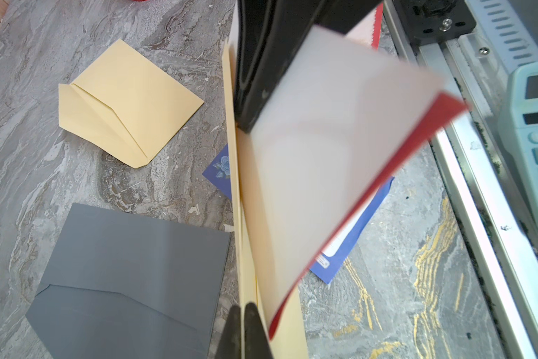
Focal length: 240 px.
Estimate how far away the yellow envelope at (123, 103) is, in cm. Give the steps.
Physical size ≈ 14.4 cm
Edge pixels: (94, 143), (153, 64)
Apparent size = sqrt((153 - 94)^2 + (143 - 64)^2) = 99 px
Depth = focal length * physical size / apparent size = 240 * 14.4 / 99 = 34.9 cm
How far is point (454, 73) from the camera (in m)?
0.27
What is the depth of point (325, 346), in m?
0.21
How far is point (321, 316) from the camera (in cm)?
21.7
